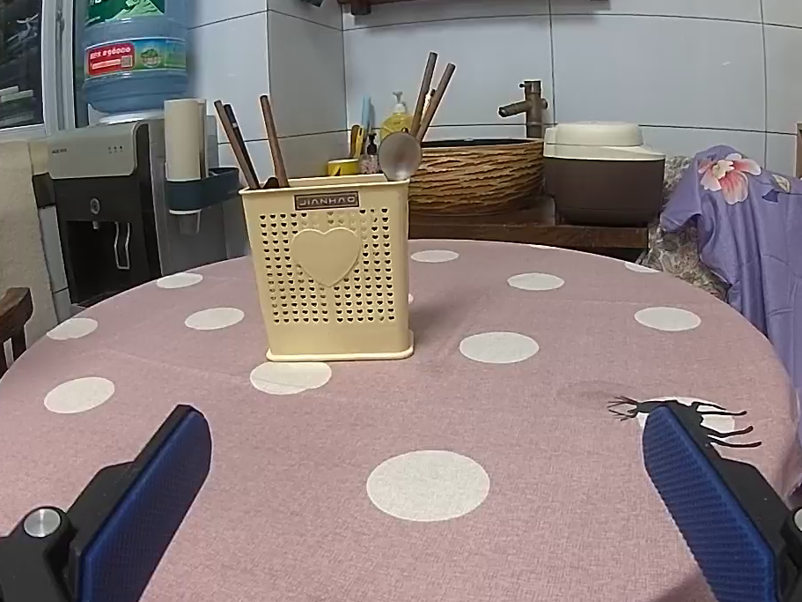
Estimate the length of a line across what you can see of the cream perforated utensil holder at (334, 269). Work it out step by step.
Physical size ≈ 13.1 cm
Edges: (255, 270), (407, 265)
Apparent size = √((407 − 255)² + (270 − 265)²) = 152 px
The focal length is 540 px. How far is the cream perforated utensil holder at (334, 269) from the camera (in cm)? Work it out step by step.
Distance = focal length × physical size / apparent size = 540 × 13.1 / 152 = 46.5 cm
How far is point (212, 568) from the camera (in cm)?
22.3
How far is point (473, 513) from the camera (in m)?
0.27
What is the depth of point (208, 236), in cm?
119.7
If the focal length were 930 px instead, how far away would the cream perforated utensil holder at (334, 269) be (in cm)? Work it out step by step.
Distance = focal length × physical size / apparent size = 930 × 13.1 / 152 = 80.2 cm
